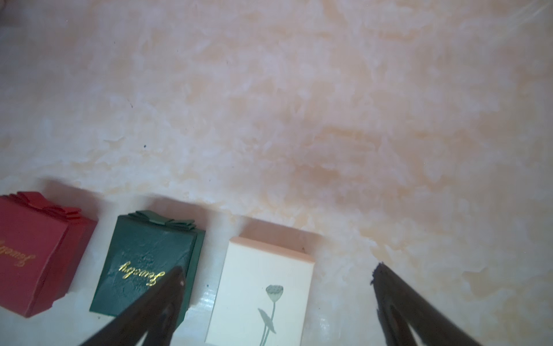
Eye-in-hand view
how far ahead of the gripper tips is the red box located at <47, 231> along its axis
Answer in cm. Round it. About 8 centimeters, forward only.
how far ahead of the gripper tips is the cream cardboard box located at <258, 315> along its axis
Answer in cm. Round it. About 4 centimeters, forward only.
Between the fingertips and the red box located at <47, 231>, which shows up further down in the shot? In the shot, the fingertips appear further down.
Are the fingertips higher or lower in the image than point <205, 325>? The fingertips are higher in the image.
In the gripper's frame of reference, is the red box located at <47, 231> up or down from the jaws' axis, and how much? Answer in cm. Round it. It's 5 centimeters down in the gripper's frame.
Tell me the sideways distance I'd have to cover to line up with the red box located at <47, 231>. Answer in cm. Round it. 23 centimeters left.
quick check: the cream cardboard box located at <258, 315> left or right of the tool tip left
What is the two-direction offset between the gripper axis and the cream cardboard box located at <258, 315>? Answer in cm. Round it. Move 2 centimeters left and 10 centimeters down.
